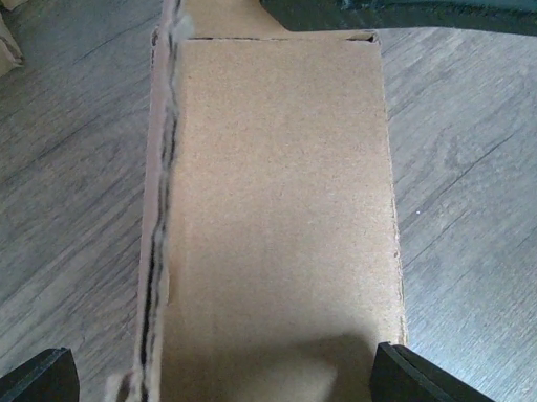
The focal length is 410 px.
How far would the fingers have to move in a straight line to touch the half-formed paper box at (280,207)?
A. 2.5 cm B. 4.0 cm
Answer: B
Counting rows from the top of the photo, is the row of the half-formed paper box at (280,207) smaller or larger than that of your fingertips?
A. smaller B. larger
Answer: A
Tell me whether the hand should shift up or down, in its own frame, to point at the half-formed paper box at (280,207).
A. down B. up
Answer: B
